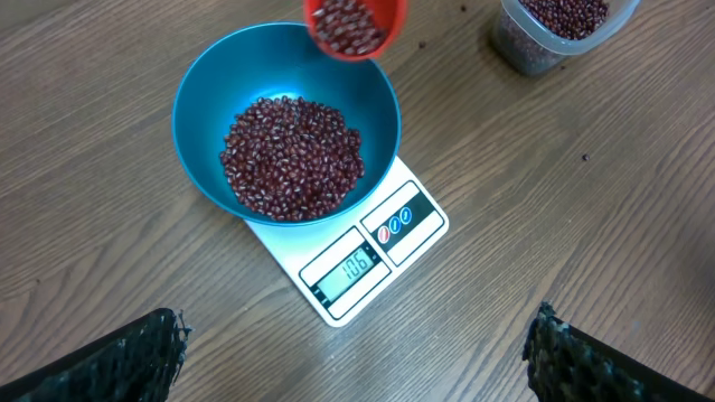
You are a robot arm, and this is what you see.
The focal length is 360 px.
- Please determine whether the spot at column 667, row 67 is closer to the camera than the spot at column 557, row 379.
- No
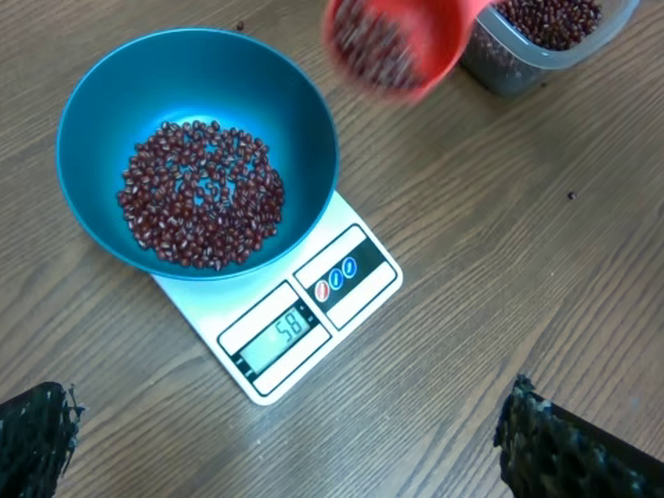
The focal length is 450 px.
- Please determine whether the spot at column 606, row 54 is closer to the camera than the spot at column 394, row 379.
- No
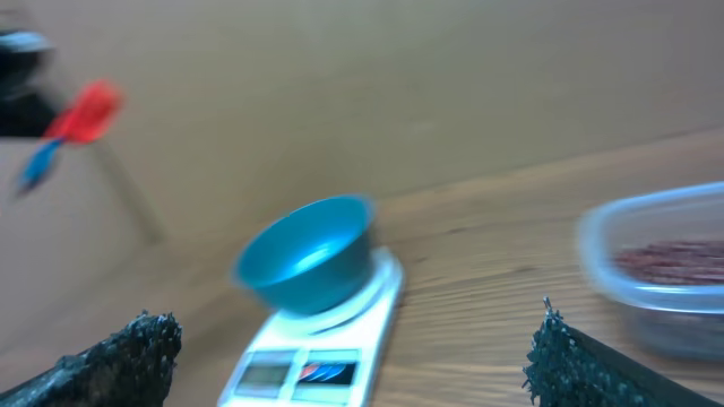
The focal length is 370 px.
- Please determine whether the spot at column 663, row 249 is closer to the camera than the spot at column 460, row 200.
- Yes
